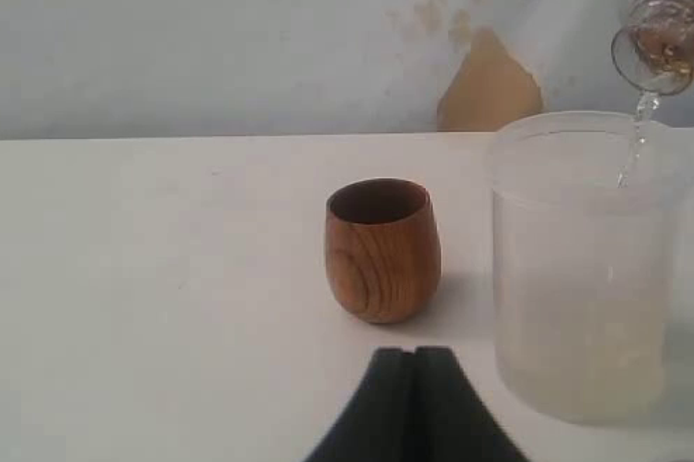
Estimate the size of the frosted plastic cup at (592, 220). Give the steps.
Real span ≈ 16.4 cm
Edge pixels: (592, 111), (592, 423)
Span in pixels = 423 - 111 = 312 px
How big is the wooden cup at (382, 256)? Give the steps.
Real span ≈ 9.2 cm
Edge pixels: (382, 179), (382, 323)
Span in pixels = 323 - 179 = 144 px
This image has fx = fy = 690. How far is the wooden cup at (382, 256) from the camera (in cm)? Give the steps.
Distance from the camera = focal length × real span / span in pixels = 690 × 9.2 / 144 = 44.1 cm
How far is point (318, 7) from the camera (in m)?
0.676
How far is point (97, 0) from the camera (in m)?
0.683
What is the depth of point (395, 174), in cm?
63.6
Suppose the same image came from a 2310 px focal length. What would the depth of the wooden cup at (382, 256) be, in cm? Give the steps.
Distance from the camera = focal length × real span / span in pixels = 2310 × 9.2 / 144 = 147.6 cm
